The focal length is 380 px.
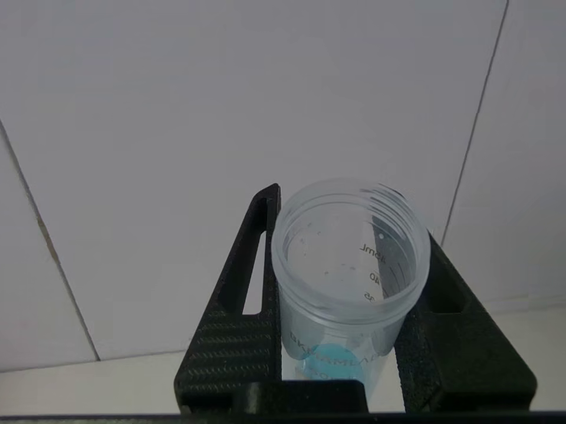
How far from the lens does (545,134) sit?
1.177 feet

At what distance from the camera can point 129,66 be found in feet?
0.94

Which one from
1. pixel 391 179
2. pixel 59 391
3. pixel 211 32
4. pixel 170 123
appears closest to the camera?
pixel 211 32

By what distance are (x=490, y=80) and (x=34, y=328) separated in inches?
20.26

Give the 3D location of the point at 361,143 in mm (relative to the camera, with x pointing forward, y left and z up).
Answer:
(341, -71, 62)

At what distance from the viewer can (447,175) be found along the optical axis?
372 millimetres

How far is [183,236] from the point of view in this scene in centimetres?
37.2

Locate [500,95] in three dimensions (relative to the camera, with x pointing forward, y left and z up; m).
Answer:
(0.331, -0.195, 0.105)

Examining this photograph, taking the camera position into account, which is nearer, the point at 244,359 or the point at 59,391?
the point at 244,359

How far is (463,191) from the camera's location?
38.4 cm

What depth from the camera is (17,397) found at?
0.42 meters

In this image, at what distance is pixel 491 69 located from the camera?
1.040ft

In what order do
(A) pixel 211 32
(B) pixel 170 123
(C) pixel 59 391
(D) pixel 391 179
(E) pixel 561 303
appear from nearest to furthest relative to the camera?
(A) pixel 211 32
(B) pixel 170 123
(D) pixel 391 179
(C) pixel 59 391
(E) pixel 561 303

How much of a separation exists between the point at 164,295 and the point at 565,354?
1.588 feet

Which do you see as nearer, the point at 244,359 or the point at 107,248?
the point at 244,359

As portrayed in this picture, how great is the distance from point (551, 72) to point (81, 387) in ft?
1.87

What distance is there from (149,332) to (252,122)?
10.77 inches

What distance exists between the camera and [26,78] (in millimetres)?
282

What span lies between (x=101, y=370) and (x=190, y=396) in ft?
1.48

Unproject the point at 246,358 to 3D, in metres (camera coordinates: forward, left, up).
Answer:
(0.071, 0.007, -0.027)

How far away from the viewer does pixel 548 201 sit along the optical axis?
16.04 inches

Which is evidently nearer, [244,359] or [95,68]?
[244,359]

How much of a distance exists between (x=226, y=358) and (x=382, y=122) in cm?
29.9
